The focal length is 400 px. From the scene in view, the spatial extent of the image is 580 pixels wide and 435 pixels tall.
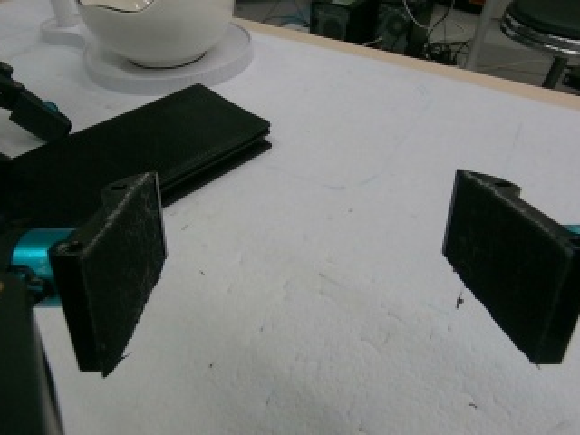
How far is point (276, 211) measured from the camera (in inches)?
9.40

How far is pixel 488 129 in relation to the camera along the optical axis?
1.000ft

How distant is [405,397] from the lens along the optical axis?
6.35 inches

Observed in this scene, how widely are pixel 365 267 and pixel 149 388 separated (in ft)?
0.387

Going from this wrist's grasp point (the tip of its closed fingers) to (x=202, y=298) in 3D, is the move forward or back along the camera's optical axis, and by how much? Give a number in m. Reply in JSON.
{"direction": "forward", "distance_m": 0.081}

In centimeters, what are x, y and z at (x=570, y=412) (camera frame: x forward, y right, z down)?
(15.9, 11.0, 7.7)

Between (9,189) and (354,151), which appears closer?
(9,189)

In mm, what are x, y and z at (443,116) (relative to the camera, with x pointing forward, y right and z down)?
(318, 121, -80)

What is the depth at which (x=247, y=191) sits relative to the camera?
251mm

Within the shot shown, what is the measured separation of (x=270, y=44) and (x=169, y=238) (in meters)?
0.290

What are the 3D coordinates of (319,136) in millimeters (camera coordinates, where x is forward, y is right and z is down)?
(296, 22, -60)

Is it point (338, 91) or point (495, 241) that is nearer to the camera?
point (495, 241)

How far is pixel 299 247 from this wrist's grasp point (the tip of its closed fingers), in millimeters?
106

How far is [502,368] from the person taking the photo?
171mm

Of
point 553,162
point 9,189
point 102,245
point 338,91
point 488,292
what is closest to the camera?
point 102,245

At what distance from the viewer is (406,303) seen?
0.193m

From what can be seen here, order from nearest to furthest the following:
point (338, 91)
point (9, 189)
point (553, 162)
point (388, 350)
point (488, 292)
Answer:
point (488, 292) < point (388, 350) < point (9, 189) < point (553, 162) < point (338, 91)

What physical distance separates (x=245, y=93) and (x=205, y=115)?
0.077 meters

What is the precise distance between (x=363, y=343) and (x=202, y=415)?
0.075 m

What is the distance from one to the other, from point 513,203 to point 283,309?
0.124 metres

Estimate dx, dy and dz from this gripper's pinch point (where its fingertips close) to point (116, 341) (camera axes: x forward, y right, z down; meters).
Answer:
(-0.032, -0.040, 0.020)

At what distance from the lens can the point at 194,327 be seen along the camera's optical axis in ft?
0.596

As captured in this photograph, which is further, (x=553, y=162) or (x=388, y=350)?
(x=553, y=162)

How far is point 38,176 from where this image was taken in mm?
227

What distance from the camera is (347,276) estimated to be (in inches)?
8.04

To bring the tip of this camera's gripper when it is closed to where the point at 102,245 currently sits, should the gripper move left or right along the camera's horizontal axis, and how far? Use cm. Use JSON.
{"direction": "left", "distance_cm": 4.1}

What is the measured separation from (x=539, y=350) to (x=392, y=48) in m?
1.754
